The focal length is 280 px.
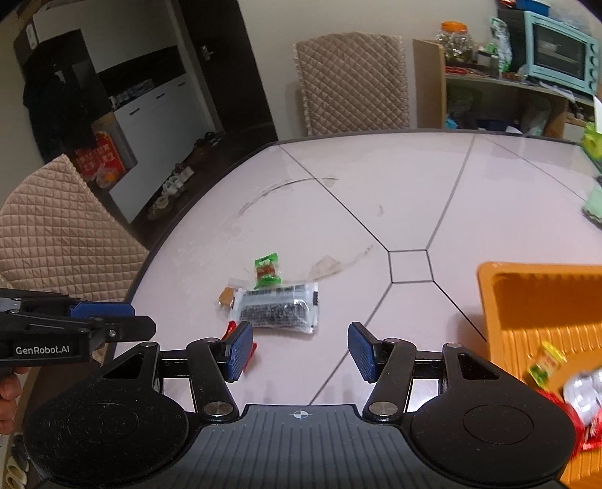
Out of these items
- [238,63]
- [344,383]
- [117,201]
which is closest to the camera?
[344,383]

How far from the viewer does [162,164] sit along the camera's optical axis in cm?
218.8

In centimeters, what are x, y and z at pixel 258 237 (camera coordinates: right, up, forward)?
(-5.7, 3.1, 37.8)

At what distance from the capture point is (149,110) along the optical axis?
193.0cm

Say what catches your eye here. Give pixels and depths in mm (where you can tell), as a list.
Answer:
- green-yellow snack [546, 363]
- red packet [230, 329]
- black packet [278, 309]: 261 mm
- orange basket [527, 301]: 185 mm

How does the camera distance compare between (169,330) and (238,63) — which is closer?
(169,330)

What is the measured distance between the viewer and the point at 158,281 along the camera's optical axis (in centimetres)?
36.3

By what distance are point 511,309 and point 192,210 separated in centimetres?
48.5

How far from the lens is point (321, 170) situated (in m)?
0.465

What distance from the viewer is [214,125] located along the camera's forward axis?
2.875 meters

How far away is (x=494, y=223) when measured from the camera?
30.2 cm

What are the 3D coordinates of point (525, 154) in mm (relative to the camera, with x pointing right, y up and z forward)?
(453, 213, 400)

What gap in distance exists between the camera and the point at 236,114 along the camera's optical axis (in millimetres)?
2788

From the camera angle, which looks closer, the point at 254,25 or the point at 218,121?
the point at 254,25

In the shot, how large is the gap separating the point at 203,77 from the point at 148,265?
3024 mm

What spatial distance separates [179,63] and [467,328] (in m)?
3.245

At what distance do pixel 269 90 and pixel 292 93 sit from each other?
0.122 meters

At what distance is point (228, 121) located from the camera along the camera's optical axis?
287.3 centimetres
